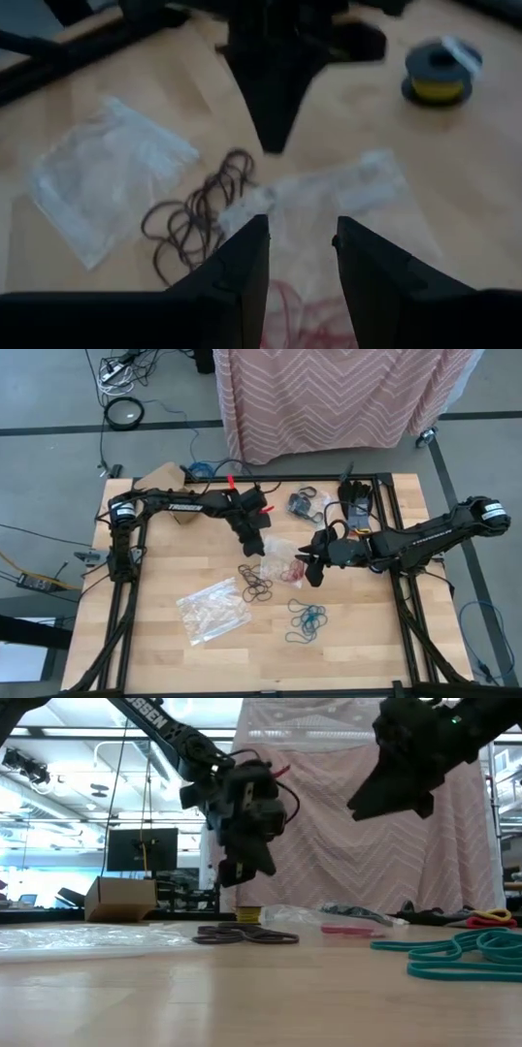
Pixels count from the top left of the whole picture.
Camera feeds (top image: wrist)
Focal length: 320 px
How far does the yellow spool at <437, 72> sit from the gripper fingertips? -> 26.6 cm in a straight line.
